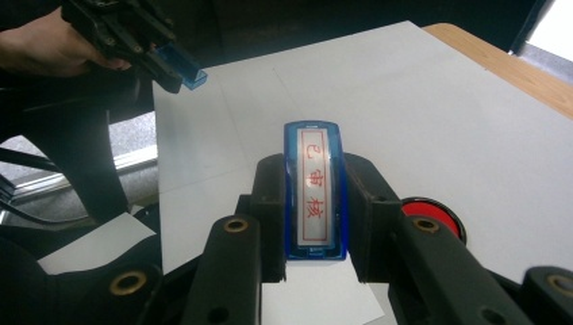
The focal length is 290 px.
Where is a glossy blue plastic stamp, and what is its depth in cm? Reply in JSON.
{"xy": [315, 213], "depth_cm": 9.2}
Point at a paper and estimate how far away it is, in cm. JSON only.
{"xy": [108, 241], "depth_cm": 34.0}
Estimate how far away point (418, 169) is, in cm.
32.9
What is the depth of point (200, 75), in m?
0.288
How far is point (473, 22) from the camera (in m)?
0.845
